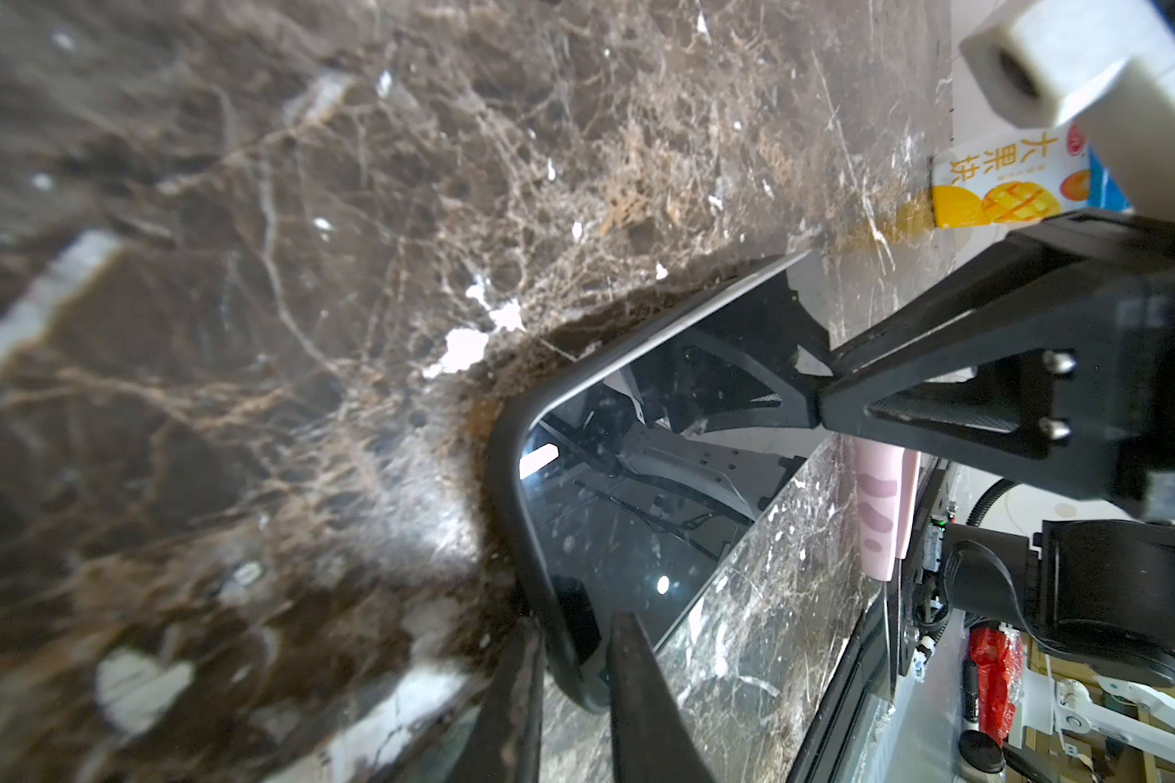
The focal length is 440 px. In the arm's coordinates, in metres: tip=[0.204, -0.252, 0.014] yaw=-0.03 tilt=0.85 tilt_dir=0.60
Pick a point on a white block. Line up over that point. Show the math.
White block: at (1066, 60)
Spot straight below the gripper: (572, 645)
Gap right in the picture ≈ 0.098 m
Gap up in the picture ≈ 0.126 m
Picture right, in the arm's axes = (cos(yaw), sin(yaw)) = (cos(-0.03), sin(-0.03)) = (1.000, -0.030)
Picture up, in the arm's axes = (-sin(yaw), cos(yaw)) = (0.030, 1.000)
Move = gap right × picture right + gap up × picture up = 0.098 × (1.000, -0.030) + 0.126 × (0.030, 1.000) = (0.102, 0.123) m
New position = tip + move = (0.204, -0.252) + (0.102, 0.123) = (0.306, -0.129) m
Length of the move = √(0.102² + 0.123²) = 0.160 m
Lined up before the move (within 0.02 m)? 0.160 ≥ 0.02, so no
